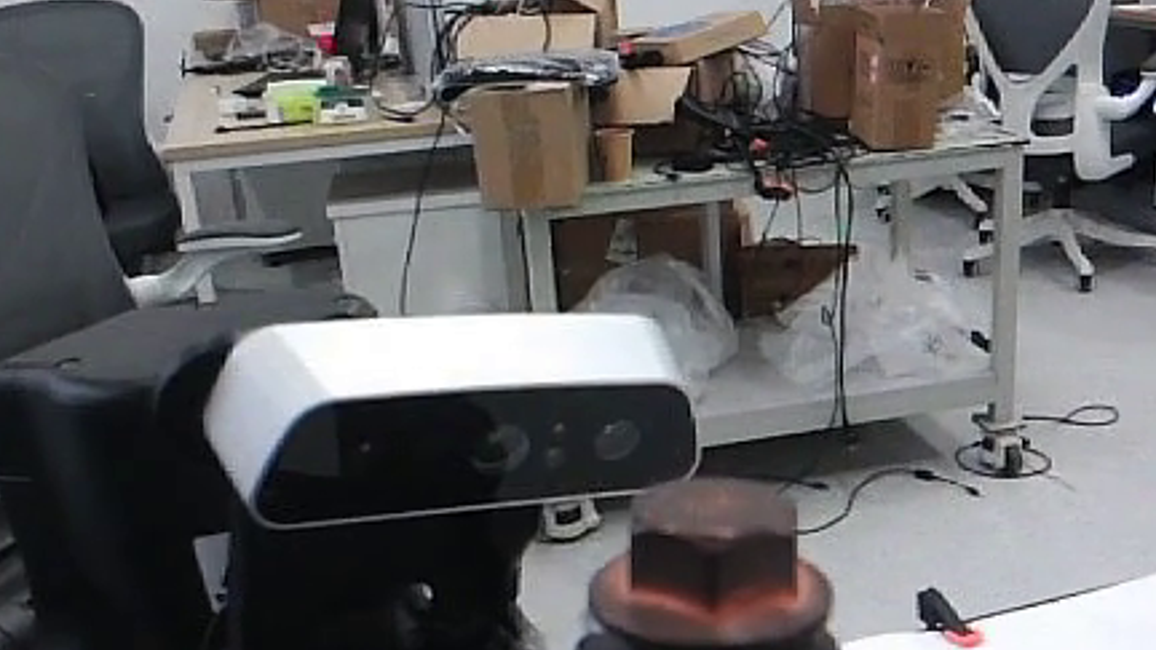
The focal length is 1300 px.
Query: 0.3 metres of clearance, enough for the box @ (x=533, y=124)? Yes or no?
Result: Yes
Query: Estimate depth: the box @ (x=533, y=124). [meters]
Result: 2.16 metres
